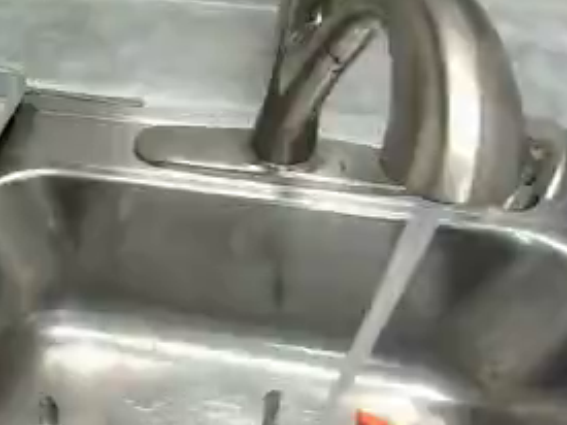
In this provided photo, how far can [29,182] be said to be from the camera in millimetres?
422

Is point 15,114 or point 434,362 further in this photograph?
point 434,362

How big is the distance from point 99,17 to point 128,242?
0.21 metres

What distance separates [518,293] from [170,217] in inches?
12.19

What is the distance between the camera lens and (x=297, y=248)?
1.563ft

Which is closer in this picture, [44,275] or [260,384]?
[44,275]

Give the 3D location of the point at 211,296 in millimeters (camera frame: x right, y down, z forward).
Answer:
(-74, 87, 514)

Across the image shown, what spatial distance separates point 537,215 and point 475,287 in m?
0.07

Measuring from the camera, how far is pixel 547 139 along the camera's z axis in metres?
0.45

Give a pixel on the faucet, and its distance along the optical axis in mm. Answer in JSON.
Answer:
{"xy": [446, 69], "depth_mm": 219}

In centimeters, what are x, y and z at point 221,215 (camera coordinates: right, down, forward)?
(-5.6, 0.3, 45.5)

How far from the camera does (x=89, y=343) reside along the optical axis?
51.0cm

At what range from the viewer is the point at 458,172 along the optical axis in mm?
214

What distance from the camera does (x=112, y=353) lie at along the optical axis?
511 mm

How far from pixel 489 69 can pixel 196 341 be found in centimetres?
40.4

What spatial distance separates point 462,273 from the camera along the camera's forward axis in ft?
1.60

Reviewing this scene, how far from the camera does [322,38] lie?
0.34 metres

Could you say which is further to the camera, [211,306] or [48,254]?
[211,306]
